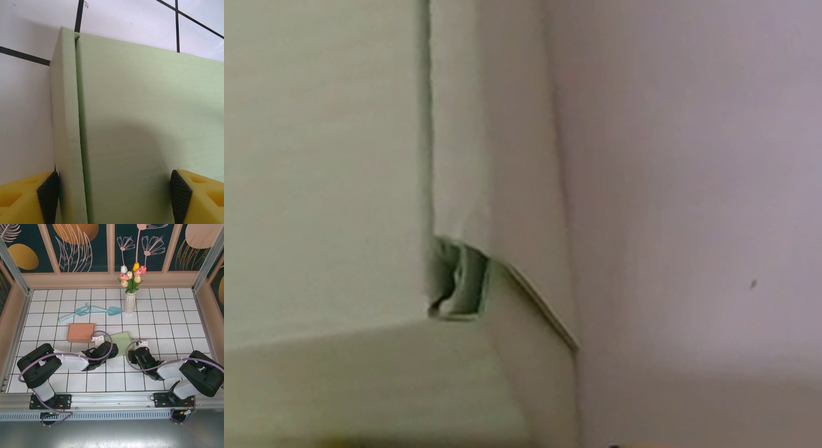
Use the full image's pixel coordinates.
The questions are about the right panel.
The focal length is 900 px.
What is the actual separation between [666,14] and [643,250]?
0.034m

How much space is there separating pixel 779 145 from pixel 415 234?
5.4 centimetres

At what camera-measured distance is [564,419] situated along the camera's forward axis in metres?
0.100

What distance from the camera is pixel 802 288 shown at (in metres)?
0.106

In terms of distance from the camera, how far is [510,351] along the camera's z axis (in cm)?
8.3

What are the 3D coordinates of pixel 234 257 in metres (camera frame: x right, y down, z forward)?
(-0.027, 0.003, 0.082)

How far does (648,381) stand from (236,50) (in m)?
0.059

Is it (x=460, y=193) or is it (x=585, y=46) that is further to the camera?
(x=585, y=46)

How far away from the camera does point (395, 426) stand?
8.7cm

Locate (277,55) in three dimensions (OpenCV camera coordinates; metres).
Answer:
(-0.025, -0.017, 0.088)

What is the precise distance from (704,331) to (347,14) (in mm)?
55

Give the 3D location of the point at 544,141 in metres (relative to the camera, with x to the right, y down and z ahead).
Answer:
(0.003, -0.010, 0.112)

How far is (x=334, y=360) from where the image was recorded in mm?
79

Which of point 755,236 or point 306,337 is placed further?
point 755,236

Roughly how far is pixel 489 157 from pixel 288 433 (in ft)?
0.112

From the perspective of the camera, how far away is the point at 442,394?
83 millimetres

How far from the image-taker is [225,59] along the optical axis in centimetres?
9.0

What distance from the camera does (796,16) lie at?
0.117 meters

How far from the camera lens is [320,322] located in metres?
0.077

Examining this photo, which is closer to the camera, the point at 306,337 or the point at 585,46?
the point at 306,337
